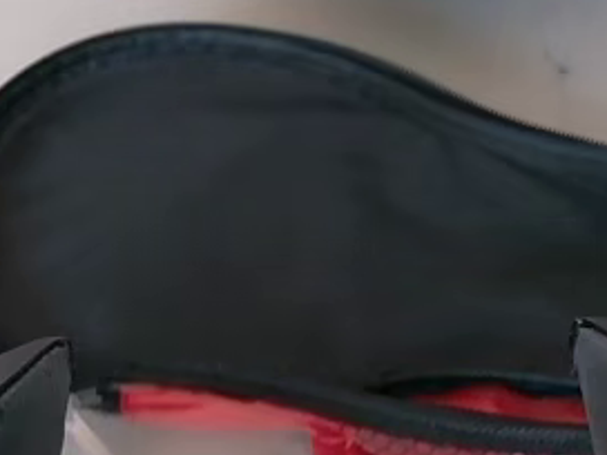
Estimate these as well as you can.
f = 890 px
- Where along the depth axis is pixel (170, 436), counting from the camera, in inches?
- 9.4 inches.
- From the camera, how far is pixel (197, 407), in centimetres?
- 22.1 centimetres.
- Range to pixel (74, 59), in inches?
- 13.4 inches.
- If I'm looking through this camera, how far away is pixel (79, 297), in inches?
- 10.4 inches.
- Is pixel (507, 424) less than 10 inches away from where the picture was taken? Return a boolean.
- True
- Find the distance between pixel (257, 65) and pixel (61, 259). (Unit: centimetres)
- 11.4 centimetres.
